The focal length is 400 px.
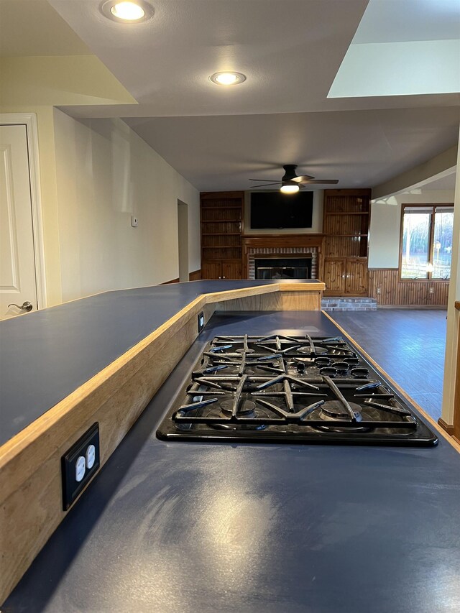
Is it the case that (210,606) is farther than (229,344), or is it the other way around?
(229,344)

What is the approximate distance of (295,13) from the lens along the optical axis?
1.66m

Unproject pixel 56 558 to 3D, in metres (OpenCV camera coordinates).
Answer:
(-0.23, 0.33, 0.54)

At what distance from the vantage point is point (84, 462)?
2.20 ft

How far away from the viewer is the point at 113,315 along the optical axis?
4.57 feet

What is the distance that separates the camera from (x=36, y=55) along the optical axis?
8.52ft

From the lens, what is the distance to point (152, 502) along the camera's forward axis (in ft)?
2.14

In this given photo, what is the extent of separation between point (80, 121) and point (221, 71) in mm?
1301

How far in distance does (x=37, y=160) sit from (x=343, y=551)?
2.82 metres

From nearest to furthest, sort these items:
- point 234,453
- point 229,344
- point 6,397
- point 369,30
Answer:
point 6,397, point 234,453, point 229,344, point 369,30

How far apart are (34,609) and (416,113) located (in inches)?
172

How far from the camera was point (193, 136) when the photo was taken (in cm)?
450

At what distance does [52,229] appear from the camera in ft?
8.82

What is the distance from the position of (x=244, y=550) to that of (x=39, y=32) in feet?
9.22

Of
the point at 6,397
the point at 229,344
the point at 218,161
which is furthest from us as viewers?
the point at 218,161

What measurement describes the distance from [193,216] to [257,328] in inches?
246

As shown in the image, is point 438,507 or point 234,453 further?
point 234,453

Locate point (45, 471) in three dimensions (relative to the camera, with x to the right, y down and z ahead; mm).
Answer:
(-257, 230, 565)

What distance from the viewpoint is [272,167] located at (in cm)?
632

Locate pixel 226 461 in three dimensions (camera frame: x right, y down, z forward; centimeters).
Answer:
(-1, 29, 77)

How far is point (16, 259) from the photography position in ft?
8.98

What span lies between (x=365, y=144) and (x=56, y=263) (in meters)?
3.88

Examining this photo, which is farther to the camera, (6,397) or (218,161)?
(218,161)
